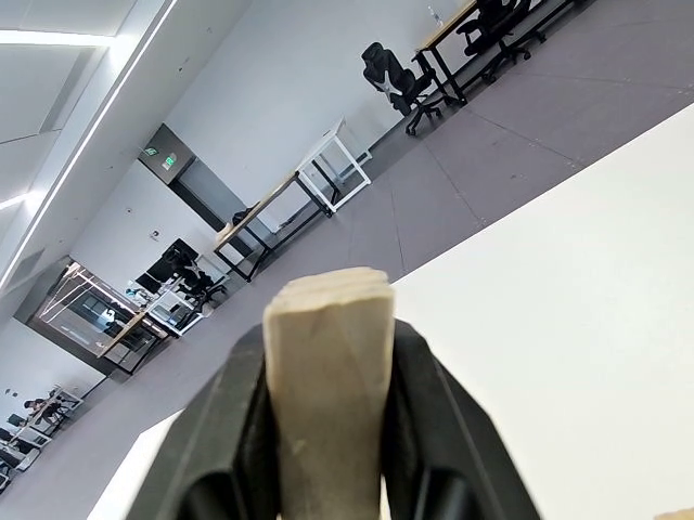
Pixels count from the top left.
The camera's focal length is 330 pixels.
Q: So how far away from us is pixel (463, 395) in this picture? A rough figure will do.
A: 6 centimetres
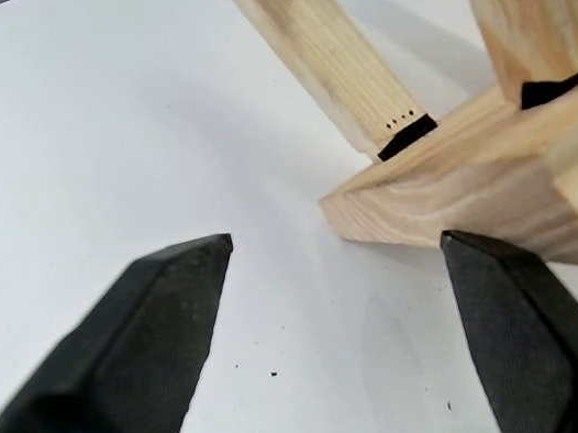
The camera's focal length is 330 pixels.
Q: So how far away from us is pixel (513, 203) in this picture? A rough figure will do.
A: 7 centimetres
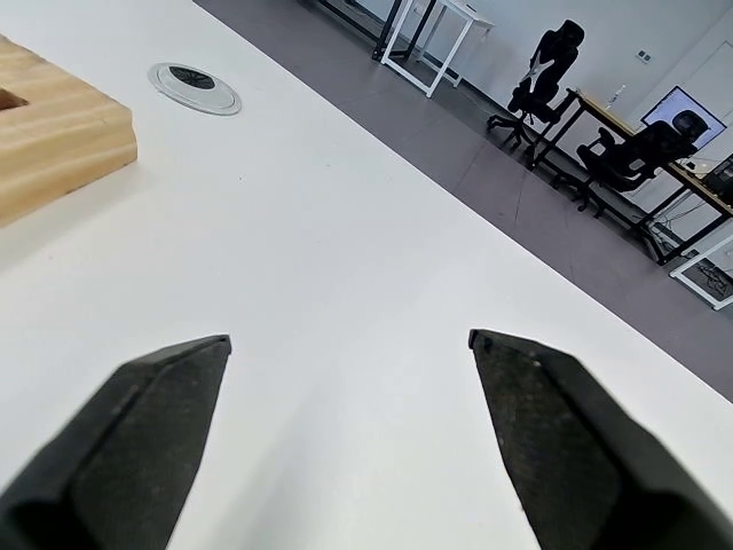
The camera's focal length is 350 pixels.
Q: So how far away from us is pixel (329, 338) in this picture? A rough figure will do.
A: 17 centimetres
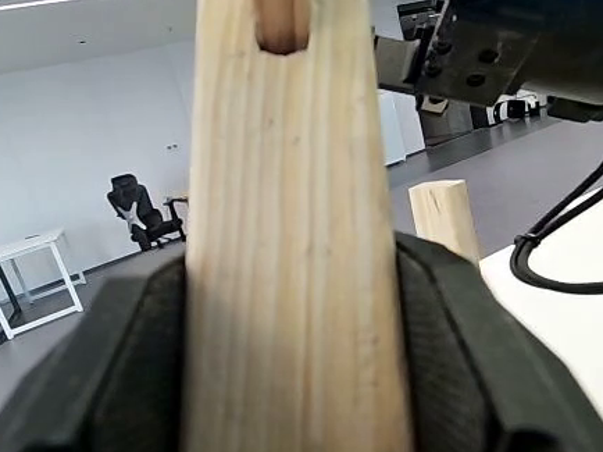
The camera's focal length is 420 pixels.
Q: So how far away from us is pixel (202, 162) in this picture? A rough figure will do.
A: 9 centimetres
